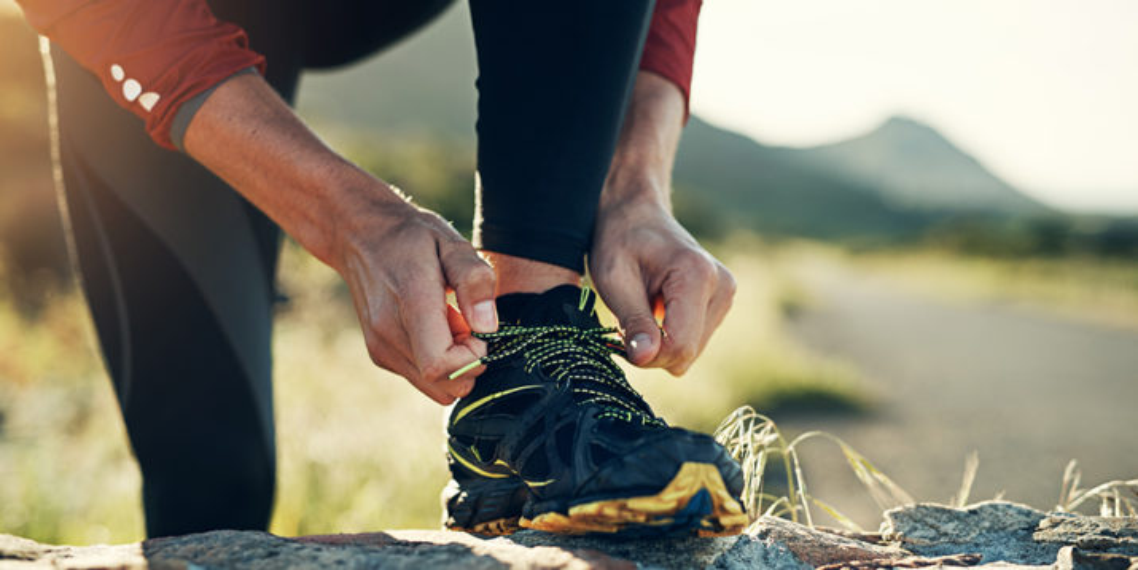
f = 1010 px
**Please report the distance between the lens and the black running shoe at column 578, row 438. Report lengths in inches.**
25.0 inches

